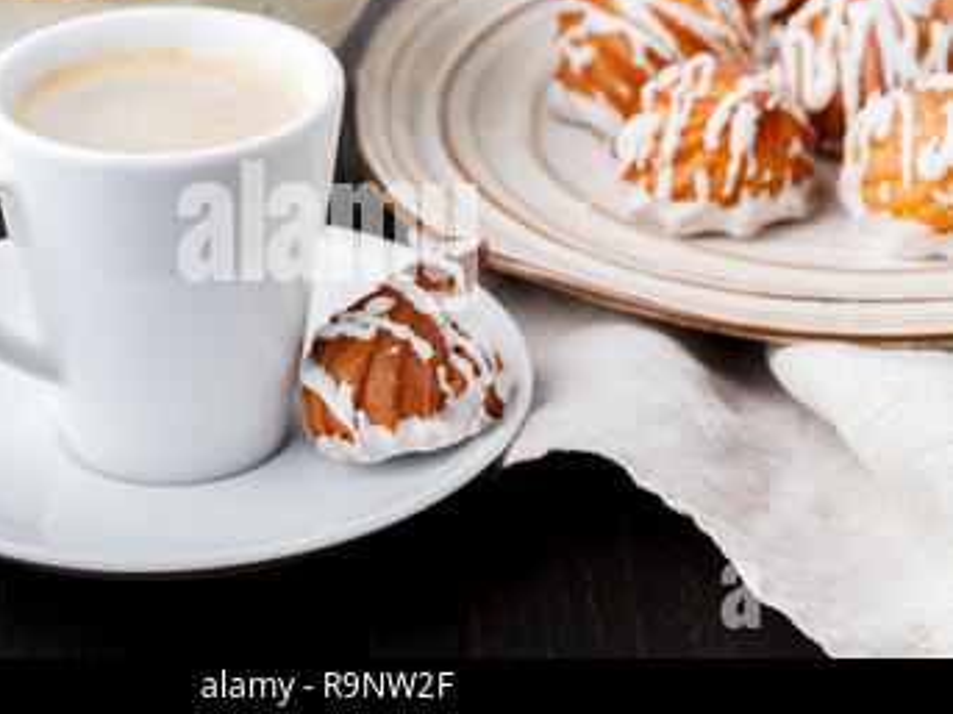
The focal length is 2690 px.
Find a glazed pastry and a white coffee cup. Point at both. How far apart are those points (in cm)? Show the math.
Glazed pastry: pixel (404, 368), depth ≈ 54.8 cm
White coffee cup: pixel (123, 254), depth ≈ 52.6 cm
Difference in the image plane ≈ 6.0 cm
Depth difference = 54.8 - 52.6 = 2.2 cm
Distance = √(difference in the image plane² + depth difference²) = √(6.0² + 2.2²) = 6.4 cm
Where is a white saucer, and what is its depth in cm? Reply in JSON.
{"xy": [62, 509], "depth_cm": 54.3}
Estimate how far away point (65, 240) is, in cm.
53.1
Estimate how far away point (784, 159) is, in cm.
63.5
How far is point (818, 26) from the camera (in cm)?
66.6
